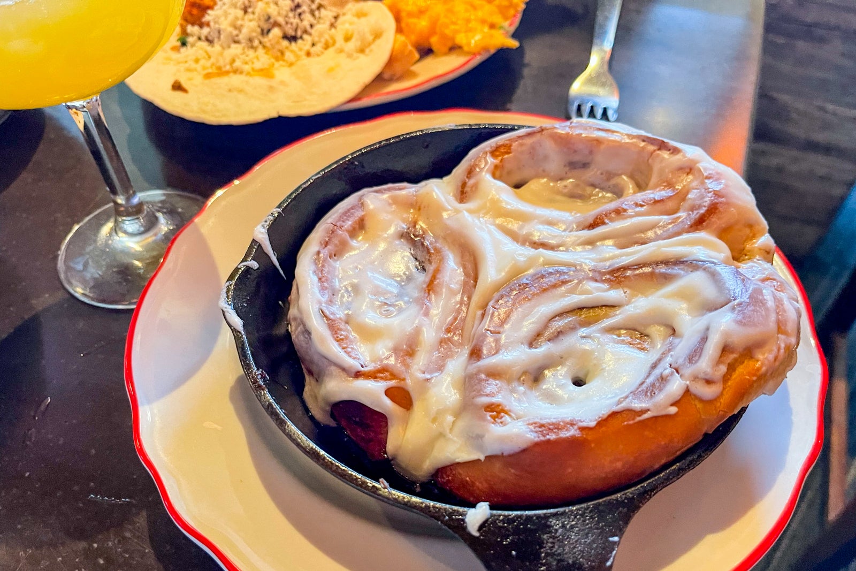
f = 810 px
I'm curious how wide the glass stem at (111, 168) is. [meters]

0.011 meters

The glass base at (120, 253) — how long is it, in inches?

2.8 inches

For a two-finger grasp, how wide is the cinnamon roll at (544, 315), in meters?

0.152 meters

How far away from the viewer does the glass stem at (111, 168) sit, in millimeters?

349 millimeters

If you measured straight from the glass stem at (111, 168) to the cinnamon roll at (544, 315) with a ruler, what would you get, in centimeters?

20.8 centimeters

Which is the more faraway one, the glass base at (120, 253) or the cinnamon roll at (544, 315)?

the glass base

